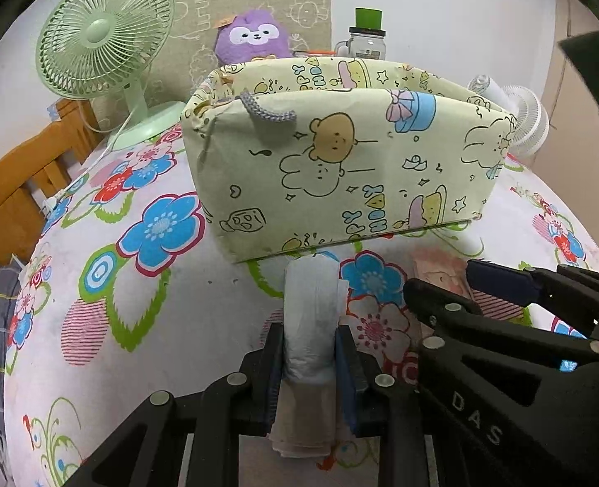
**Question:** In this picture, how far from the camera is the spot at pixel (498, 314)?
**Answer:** 12.3 centimetres.

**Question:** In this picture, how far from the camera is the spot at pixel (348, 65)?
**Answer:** 19.7 centimetres.

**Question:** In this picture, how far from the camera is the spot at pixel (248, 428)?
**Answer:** 5.9 centimetres.

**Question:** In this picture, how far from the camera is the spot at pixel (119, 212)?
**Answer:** 20.9 centimetres.

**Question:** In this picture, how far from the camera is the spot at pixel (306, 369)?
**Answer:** 9.8 centimetres.

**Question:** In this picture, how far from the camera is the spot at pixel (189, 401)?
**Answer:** 6.6 centimetres.

